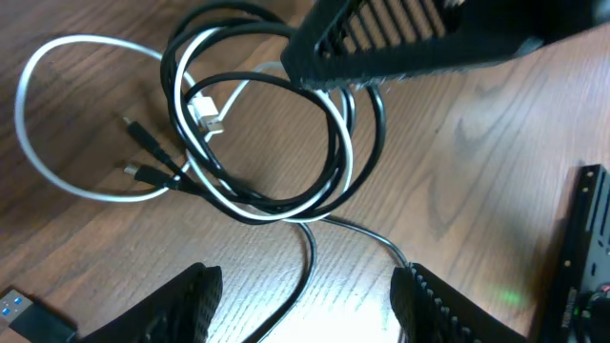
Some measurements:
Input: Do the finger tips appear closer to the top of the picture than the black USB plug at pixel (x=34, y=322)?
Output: yes
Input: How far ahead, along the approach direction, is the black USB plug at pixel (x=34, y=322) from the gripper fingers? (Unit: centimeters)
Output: 4.2 centimetres
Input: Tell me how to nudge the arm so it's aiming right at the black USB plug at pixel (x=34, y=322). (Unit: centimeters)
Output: 14.7 centimetres left; 7.4 centimetres down
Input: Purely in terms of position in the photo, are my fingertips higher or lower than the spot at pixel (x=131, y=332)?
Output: higher
